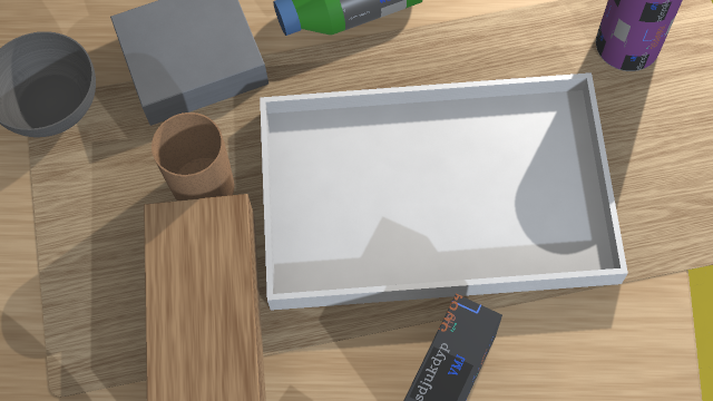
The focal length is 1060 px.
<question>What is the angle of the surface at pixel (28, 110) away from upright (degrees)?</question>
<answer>90</answer>
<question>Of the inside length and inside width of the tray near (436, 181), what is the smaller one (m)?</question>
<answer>0.161</answer>
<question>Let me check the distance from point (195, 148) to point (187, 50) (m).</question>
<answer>0.085</answer>
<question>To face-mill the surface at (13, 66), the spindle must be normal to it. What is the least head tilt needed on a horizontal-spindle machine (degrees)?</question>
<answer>29</answer>
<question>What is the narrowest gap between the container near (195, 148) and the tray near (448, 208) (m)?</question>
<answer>0.024</answer>
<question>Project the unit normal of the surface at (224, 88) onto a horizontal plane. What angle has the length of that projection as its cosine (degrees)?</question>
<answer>0</answer>
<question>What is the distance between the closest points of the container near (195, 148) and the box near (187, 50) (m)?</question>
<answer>0.044</answer>
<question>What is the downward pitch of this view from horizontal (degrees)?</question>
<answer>66</answer>
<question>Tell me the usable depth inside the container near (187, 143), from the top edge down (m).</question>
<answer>0.071</answer>
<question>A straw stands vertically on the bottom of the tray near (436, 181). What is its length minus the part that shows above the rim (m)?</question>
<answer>0.019</answer>
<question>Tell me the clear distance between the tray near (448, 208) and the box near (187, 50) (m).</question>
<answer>0.022</answer>
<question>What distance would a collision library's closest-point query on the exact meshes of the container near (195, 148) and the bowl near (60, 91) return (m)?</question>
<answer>0.080</answer>
